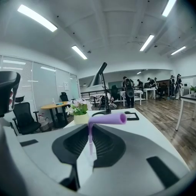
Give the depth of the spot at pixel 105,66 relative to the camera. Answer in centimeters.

53.3

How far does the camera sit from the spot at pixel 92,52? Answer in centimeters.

322.9

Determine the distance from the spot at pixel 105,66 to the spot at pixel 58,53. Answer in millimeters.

3522

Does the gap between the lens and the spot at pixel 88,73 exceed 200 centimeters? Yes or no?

yes

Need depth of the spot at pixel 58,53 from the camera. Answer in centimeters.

224.7

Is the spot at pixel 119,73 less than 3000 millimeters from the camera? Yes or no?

no

